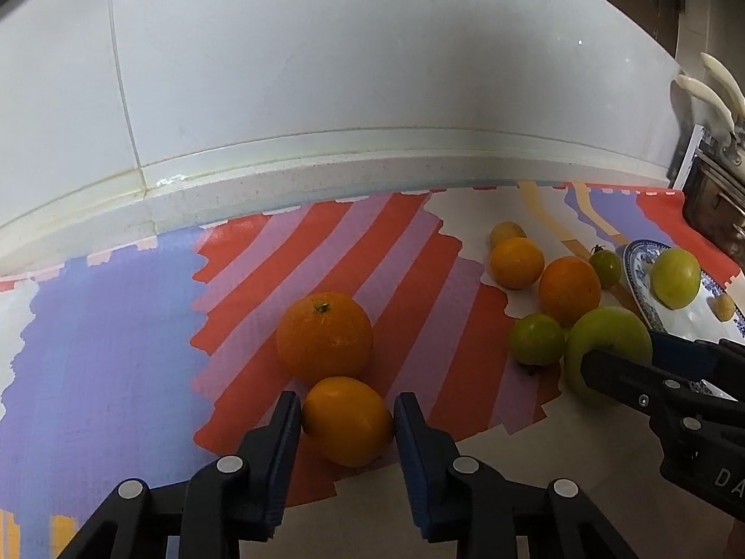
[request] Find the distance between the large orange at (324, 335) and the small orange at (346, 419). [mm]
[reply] 37 mm
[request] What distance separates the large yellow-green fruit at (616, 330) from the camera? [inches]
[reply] 5 in
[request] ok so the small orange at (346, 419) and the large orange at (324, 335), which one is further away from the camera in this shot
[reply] The large orange
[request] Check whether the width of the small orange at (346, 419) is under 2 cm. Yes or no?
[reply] No
